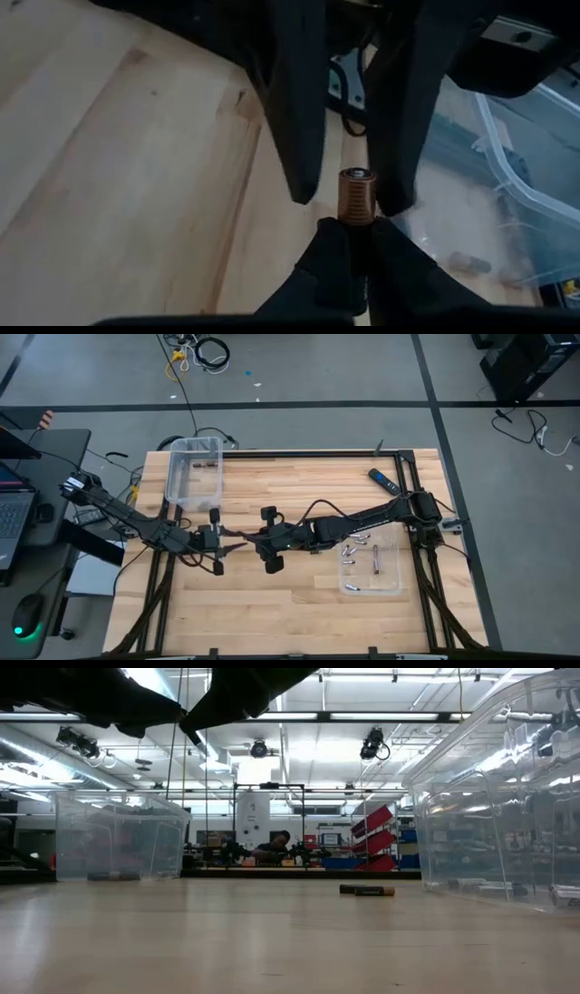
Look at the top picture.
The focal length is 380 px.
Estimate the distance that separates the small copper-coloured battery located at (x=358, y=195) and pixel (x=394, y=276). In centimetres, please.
About 3.1 cm

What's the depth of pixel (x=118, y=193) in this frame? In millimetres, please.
About 281 mm

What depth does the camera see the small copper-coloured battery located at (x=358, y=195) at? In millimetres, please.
About 97 mm

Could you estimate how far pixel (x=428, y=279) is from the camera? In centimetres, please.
About 6.7 cm

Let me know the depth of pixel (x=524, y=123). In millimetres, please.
About 450 mm

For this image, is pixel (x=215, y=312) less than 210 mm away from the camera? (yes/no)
No

